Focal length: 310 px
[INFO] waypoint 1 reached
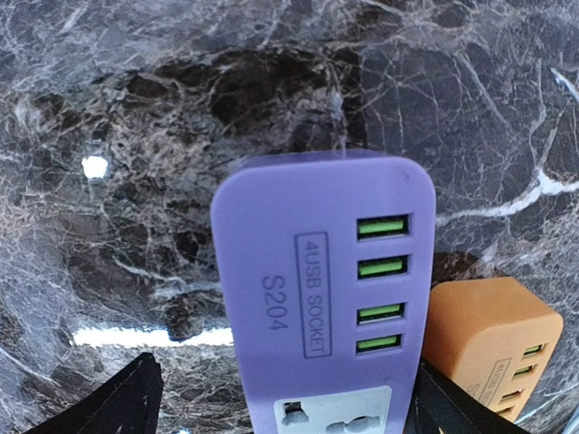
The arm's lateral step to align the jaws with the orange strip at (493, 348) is 6.4 centimeters right.
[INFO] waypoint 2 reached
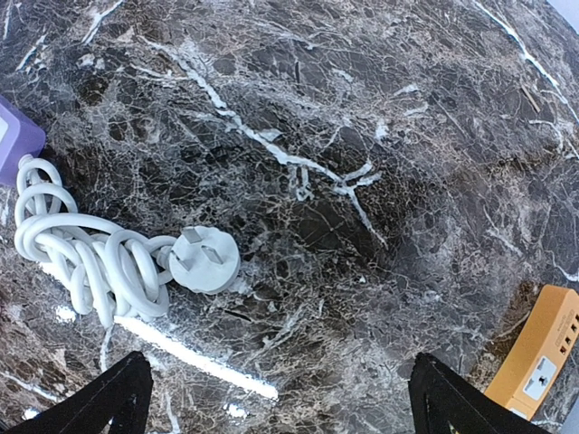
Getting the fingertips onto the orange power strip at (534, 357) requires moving 20.2 centimeters right, 8.9 centimeters down and 4.7 centimeters forward.
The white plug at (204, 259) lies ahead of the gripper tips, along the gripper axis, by 5.6 centimeters.
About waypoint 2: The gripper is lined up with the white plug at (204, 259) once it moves 3.6 centimeters left and 0.9 centimeters up.
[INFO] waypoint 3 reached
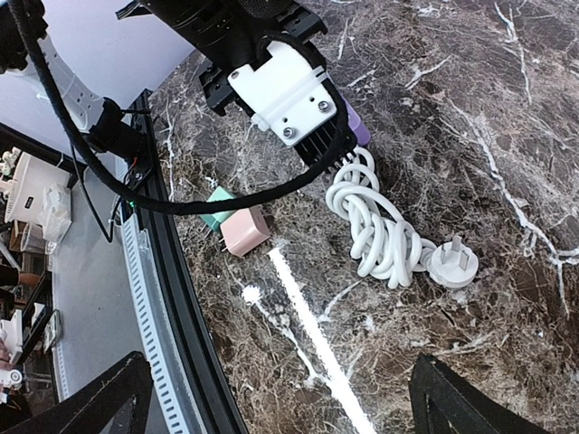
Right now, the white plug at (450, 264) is 15.1 centimeters from the gripper tips.
